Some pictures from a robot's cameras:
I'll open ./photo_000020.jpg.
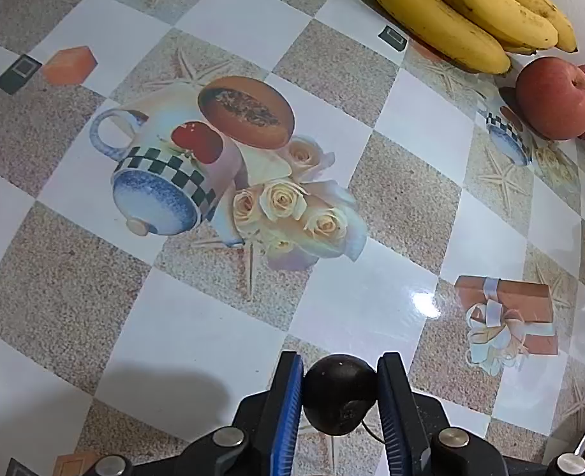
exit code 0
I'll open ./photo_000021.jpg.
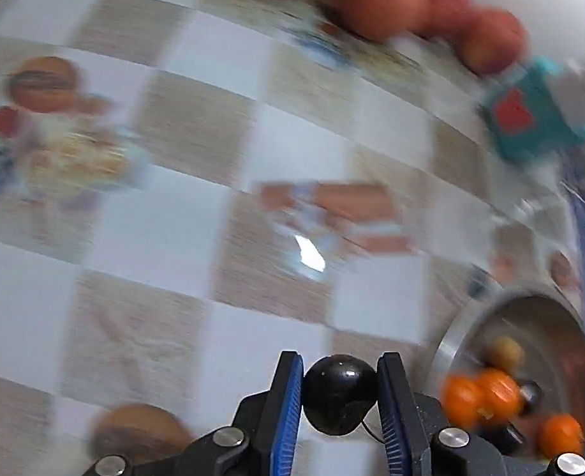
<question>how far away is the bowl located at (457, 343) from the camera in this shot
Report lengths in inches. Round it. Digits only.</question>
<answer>8</answer>
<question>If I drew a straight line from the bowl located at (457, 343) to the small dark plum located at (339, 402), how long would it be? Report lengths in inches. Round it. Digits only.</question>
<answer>5</answer>
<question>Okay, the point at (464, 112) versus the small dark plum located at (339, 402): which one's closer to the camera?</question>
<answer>small dark plum located at (339, 402)</answer>
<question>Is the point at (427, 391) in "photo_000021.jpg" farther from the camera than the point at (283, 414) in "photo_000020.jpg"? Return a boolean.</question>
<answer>True</answer>
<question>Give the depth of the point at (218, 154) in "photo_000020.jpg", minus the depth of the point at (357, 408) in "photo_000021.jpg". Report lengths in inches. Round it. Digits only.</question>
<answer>3</answer>
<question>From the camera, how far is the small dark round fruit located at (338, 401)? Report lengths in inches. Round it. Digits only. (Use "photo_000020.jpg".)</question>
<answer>4</answer>
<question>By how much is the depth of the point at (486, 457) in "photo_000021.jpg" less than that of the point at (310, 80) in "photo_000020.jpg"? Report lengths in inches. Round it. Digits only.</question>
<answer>6</answer>
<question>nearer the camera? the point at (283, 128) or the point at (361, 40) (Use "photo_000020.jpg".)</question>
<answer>point at (283, 128)</answer>
